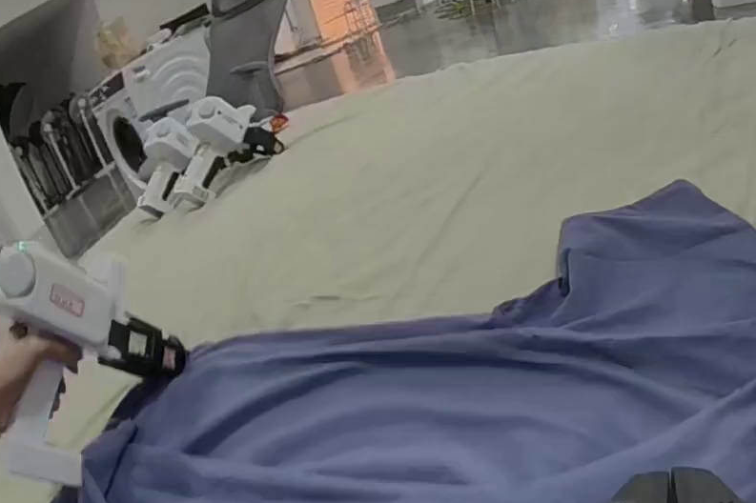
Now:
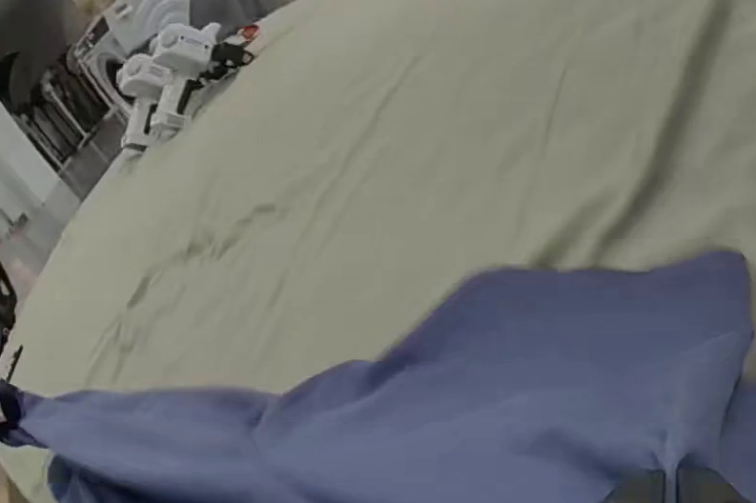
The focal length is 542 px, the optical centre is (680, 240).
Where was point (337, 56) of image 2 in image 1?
[383, 163]
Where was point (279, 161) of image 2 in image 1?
[330, 255]
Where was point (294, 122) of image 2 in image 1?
[342, 220]
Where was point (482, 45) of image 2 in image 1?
[544, 173]
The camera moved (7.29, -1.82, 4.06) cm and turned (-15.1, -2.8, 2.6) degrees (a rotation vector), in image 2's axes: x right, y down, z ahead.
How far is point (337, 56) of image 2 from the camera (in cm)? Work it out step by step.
Same point in image 1: (383, 163)
Lens distortion: too large to triangulate
Depth ≈ 61.6 cm
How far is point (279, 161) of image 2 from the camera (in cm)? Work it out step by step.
Same point in image 1: (330, 255)
Lens distortion: too large to triangulate
Depth ≈ 46.6 cm
